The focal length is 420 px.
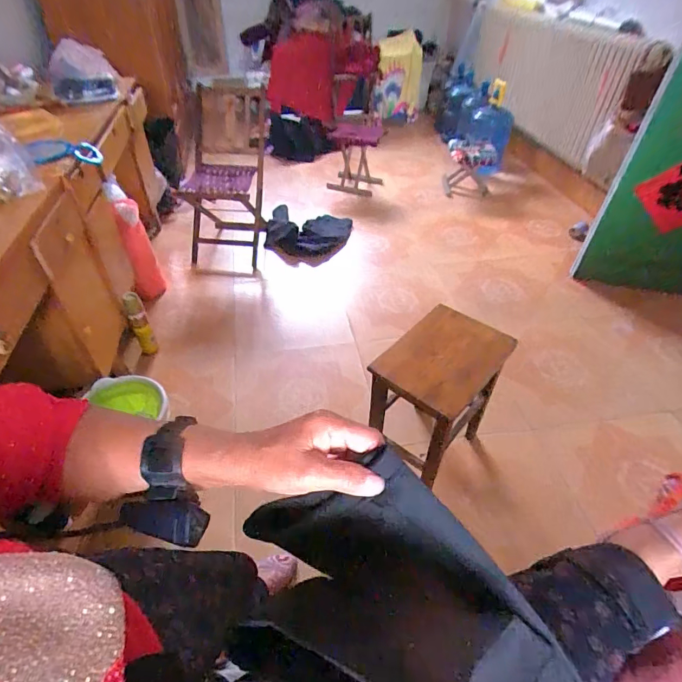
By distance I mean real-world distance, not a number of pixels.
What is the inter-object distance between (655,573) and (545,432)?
973mm

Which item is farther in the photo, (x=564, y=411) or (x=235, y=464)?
(x=564, y=411)

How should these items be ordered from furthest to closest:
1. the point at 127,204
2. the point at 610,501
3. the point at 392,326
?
1. the point at 392,326
2. the point at 127,204
3. the point at 610,501

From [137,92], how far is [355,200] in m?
1.376

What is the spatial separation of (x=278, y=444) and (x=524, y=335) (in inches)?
65.81

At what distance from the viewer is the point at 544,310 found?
6.427 feet

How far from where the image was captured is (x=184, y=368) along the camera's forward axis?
5.787 ft

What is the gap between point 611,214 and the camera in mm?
2084

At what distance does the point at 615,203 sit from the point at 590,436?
3.898 ft

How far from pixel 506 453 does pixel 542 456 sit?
0.112 m

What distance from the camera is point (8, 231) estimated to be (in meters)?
1.008

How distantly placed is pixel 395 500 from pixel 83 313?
4.961ft

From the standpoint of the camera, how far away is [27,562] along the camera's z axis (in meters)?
0.226

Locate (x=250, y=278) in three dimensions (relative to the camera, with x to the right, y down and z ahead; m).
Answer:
(-0.476, -0.322, 2.157)

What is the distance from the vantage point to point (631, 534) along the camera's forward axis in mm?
600

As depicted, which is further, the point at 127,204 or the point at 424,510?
the point at 127,204

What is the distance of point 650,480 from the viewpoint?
1331mm

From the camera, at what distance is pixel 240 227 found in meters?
2.470

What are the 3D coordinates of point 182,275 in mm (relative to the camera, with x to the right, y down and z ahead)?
(-840, -346, 2161)

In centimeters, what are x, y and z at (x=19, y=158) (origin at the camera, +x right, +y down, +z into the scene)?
(-83.7, -47.4, 102.7)

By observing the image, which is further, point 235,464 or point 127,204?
point 127,204

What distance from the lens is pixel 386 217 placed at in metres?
2.769

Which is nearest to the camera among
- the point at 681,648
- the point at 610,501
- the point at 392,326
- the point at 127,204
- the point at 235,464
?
the point at 235,464
